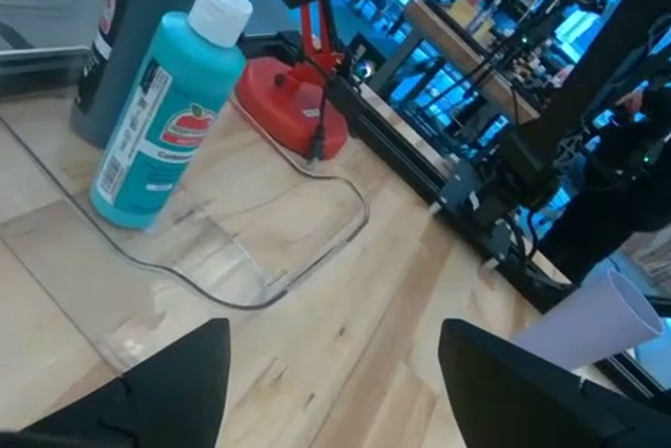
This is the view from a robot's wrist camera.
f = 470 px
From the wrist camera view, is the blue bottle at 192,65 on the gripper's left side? Yes.
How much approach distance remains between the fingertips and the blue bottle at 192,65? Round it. 16cm.
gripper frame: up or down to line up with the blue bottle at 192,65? Up.
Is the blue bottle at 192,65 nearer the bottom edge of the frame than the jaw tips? No.
